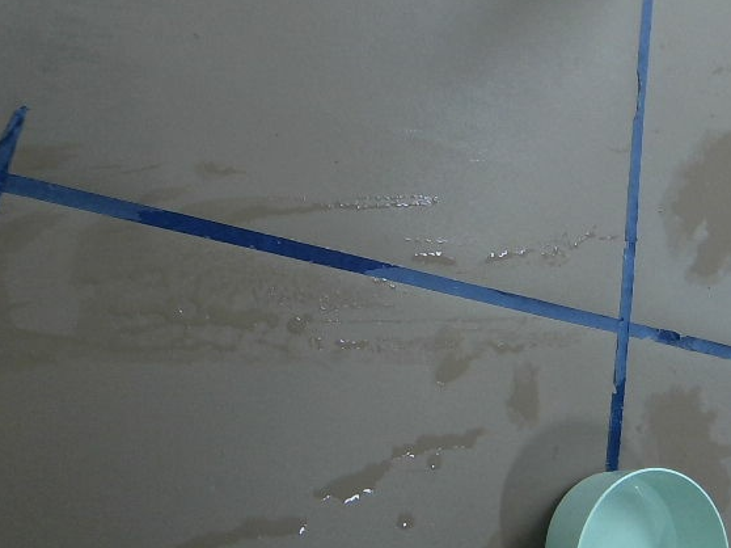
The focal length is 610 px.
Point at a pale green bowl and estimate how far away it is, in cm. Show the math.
Location: (650, 518)
Endpoints: (552, 519), (719, 519)
Span in the image = 719 - 552 = 167 px
Actual span: about 10.7 cm
Distance from the camera = focal length * actual span / span in the image = 610 * 10.7 / 167 = 39.1 cm
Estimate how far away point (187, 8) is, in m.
0.348
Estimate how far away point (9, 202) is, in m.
0.304
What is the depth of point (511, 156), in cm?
41.3
